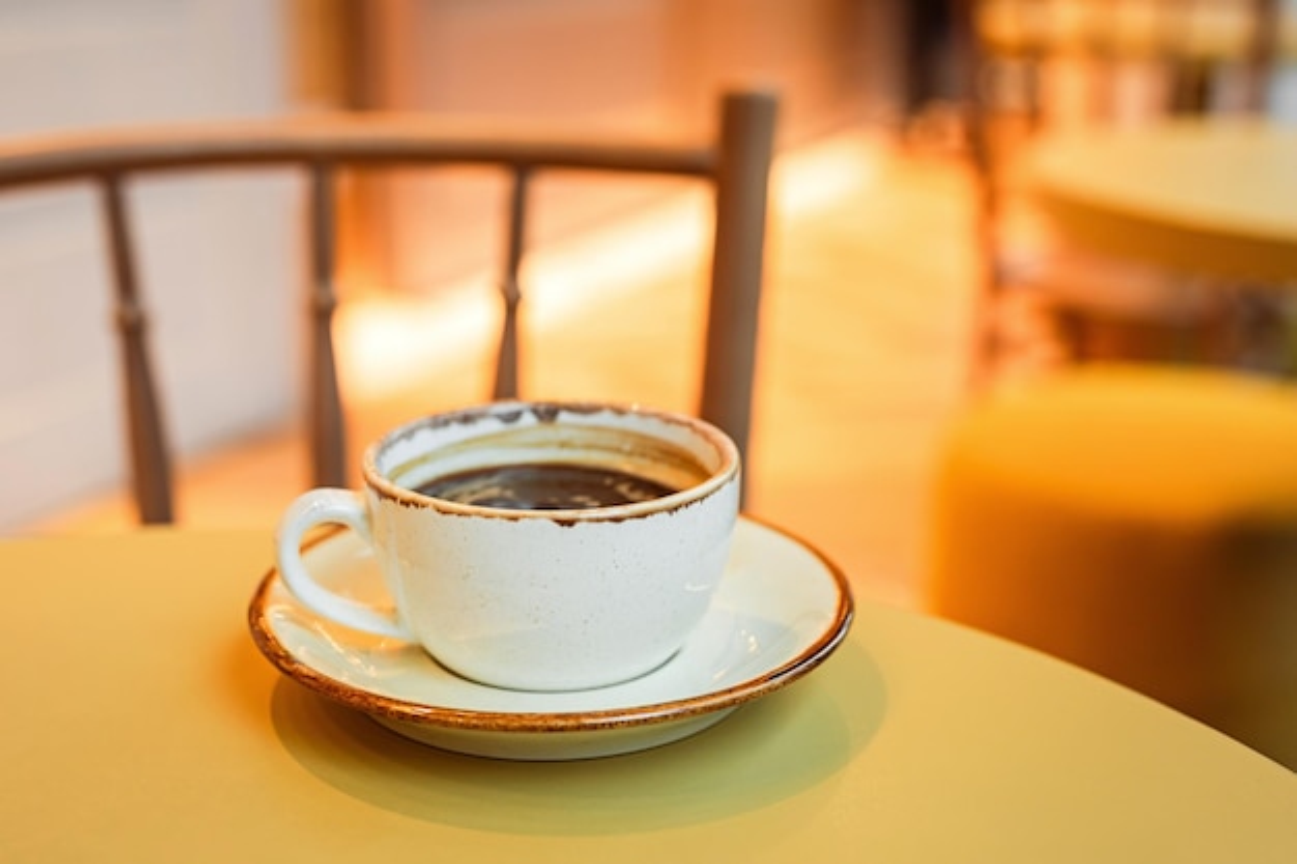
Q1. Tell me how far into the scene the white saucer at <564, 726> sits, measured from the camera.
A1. I'd estimate 61.1 centimeters.

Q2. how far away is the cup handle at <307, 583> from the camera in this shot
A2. About 66.1 centimeters.

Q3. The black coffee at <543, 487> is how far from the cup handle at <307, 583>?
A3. Straight line: 7.4 centimeters.

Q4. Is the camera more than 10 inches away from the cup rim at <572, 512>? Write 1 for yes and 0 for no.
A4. 1

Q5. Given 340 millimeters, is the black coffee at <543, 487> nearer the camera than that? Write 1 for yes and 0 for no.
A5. 0

